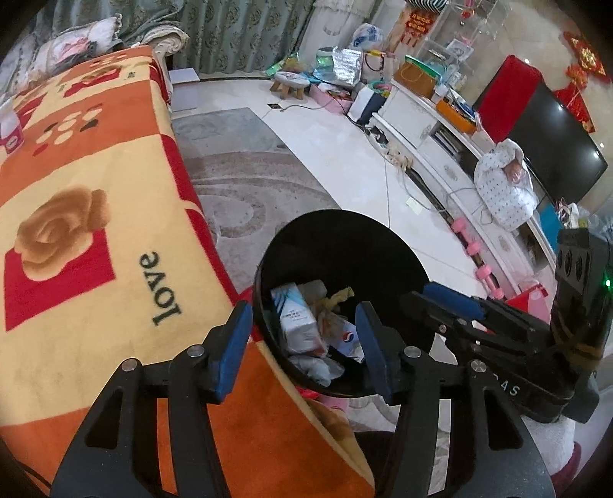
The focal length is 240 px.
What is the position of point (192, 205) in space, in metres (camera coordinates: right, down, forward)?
(-0.105, -0.042, 0.203)

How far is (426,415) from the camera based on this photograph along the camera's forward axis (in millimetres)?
48

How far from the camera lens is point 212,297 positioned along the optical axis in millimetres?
161

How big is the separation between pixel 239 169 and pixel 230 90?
936mm

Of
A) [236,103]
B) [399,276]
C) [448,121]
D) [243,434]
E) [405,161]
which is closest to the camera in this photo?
[243,434]

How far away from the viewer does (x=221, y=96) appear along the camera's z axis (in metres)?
1.27

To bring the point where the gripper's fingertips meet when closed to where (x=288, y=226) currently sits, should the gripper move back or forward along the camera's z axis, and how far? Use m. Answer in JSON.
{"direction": "forward", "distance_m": 0.099}

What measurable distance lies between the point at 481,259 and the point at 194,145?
1681 millimetres

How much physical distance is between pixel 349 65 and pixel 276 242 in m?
1.87

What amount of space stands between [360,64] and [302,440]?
206.6 cm

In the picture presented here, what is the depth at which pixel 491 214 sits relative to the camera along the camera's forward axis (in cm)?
101.9

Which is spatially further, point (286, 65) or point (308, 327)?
point (286, 65)

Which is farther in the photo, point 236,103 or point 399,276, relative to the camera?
point 236,103

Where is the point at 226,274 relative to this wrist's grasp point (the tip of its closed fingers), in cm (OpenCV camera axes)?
(-6.2, -1.6, 5.3)

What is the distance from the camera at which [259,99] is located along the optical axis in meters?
1.36

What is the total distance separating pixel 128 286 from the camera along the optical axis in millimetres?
140

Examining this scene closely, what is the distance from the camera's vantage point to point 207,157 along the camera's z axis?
0.91 m

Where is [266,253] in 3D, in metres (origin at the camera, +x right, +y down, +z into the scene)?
(-0.033, 0.003, 0.209)

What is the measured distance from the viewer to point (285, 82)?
1.37 meters

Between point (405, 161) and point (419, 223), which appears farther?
point (405, 161)

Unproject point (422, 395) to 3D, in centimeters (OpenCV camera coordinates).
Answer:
(3.6, 4.4, 5.5)

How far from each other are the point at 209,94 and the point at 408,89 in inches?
51.48

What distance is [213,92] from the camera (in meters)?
1.28

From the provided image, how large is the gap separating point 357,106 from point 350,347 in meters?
1.74

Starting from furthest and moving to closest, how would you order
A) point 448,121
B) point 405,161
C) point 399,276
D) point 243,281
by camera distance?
point 405,161
point 448,121
point 243,281
point 399,276

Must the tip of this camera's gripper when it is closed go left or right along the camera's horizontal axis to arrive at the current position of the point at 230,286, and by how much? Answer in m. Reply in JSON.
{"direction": "left", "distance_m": 0.057}

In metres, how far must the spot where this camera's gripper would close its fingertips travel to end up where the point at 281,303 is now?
0.19
